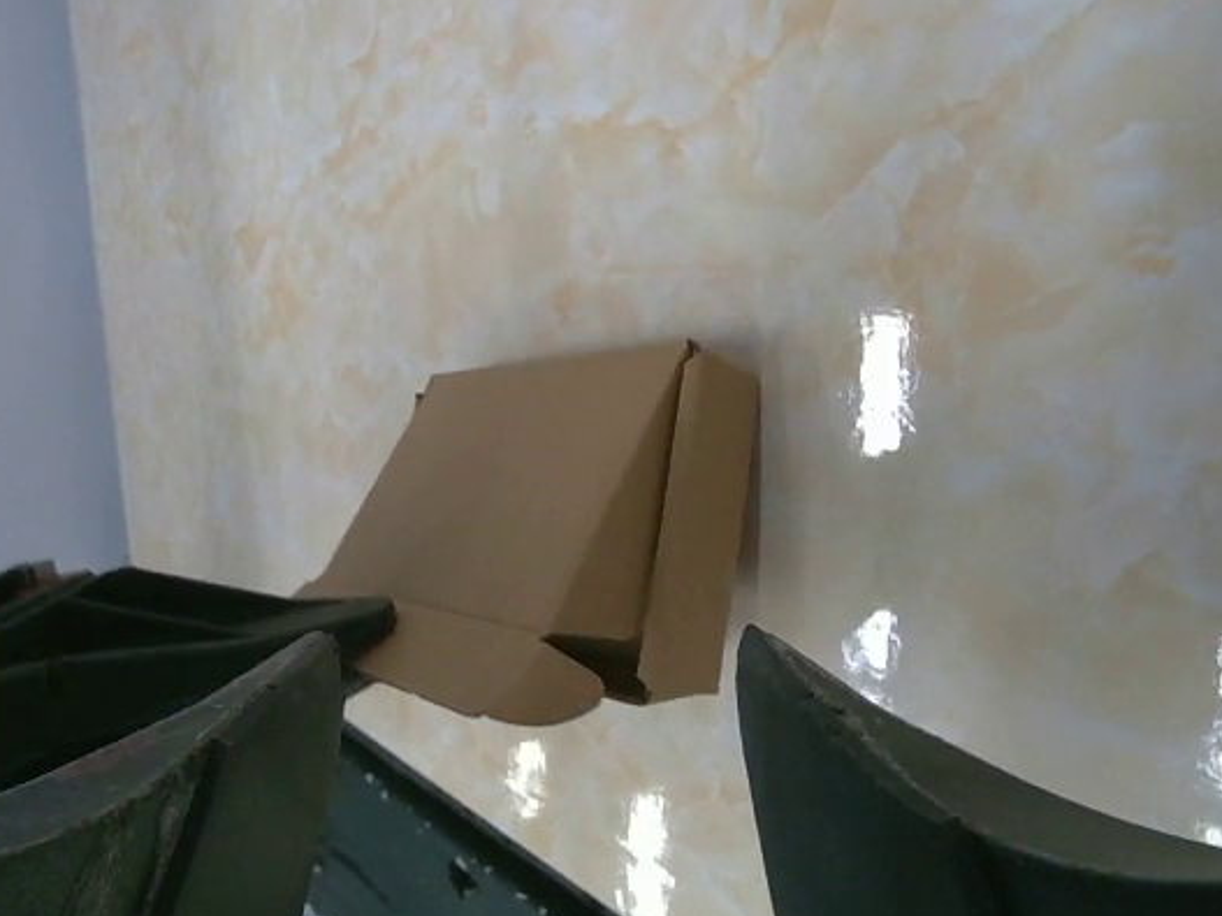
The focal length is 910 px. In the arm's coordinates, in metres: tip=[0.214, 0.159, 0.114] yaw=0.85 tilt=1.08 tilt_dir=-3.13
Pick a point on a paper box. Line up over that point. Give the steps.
Paper box: pixel (564, 509)
Going straight down, the gripper lands at: (890, 570)
Error right in the image ≈ -0.057 m
Error up in the image ≈ 0.012 m
Image right, in the arm's axes = (cos(yaw), sin(yaw)) = (cos(0.85), sin(0.85)) = (0.660, 0.751)
Image up, in the arm's axes = (-sin(yaw), cos(yaw)) = (-0.751, 0.660)
Move = error right × image right + error up × image up = -0.057 × (0.660, 0.751) + 0.012 × (-0.751, 0.660) = (-0.047, -0.035) m
Target = tip + move = (0.214, 0.159) + (-0.047, -0.035) = (0.167, 0.124) m
Distance to move = √((-0.047)² + (-0.035)²) = 0.059 m
Lined up before moving (within 0.02 m)? 0.059 ≥ 0.02, so no
